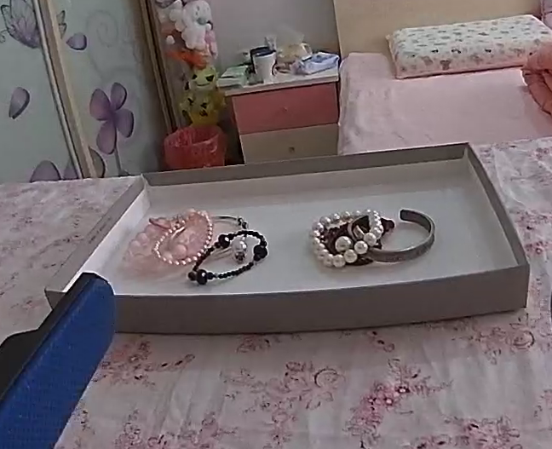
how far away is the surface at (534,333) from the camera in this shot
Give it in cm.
I'd say 27.6 centimeters.
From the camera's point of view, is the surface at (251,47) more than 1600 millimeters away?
Yes
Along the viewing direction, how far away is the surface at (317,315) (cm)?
Estimated at 31.3 centimeters.
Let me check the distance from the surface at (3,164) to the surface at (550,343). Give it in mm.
~1450 millimeters
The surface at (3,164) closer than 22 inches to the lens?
No
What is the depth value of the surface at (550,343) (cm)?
It's about 26.5 centimeters away.
